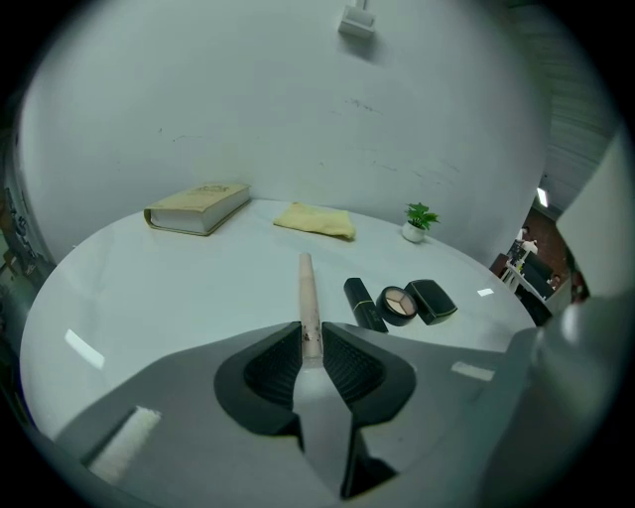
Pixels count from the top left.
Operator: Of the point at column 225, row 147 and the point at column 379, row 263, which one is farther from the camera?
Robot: the point at column 225, row 147
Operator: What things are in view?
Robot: A thick book, a yellow cloth, a small potted plant, a pale stick, a black tube, a round compact and a black case are on a white table.
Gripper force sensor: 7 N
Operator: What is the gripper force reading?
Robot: The gripper force sensor reads 7 N.
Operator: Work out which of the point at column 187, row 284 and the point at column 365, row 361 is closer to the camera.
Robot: the point at column 365, row 361
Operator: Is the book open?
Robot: No, it's closed.
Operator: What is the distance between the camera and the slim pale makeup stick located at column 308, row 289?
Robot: 13.9 centimeters
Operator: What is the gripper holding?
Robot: It is holding a slim, pale pink stick that looks like a makeup item.
